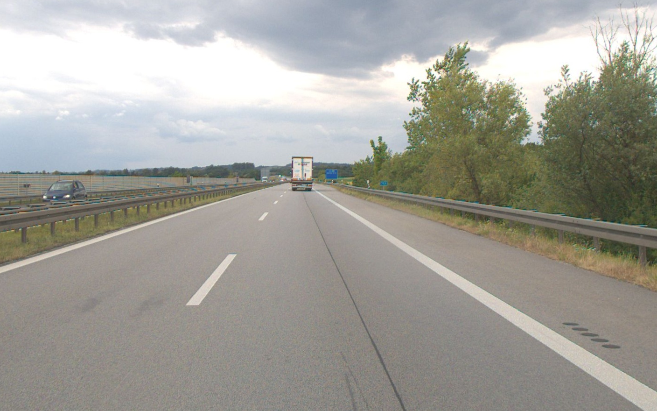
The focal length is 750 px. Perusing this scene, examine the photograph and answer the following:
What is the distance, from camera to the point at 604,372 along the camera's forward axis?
6.07 m

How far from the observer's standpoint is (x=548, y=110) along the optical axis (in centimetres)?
2153

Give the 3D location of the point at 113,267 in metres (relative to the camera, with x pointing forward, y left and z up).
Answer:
(12.59, 3.61, -0.98)

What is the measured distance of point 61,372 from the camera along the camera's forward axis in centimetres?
583

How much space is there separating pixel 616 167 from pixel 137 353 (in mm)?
19943

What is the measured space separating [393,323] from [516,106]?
3165cm

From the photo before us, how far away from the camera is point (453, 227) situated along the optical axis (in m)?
23.4

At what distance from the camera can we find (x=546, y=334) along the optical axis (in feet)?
24.6

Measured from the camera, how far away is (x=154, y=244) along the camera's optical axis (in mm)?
16830

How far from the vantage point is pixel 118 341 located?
6914 millimetres

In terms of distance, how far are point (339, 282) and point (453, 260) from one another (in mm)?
3689

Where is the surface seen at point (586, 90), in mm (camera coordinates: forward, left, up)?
(21515, -7325, 3122)

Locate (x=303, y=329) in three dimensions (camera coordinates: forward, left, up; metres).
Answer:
(7.55, 0.26, -1.18)

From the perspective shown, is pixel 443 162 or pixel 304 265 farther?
pixel 443 162

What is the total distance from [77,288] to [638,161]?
17.0 metres

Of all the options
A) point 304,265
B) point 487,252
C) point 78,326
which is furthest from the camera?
point 487,252

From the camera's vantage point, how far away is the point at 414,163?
163ft

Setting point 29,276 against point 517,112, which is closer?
point 29,276

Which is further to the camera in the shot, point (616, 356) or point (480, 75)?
point (480, 75)

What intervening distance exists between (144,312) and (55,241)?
9565mm

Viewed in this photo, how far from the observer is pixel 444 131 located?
1527 inches

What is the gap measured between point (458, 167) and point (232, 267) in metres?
28.8

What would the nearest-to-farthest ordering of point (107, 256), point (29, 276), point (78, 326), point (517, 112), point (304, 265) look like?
point (78, 326) < point (29, 276) < point (304, 265) < point (107, 256) < point (517, 112)
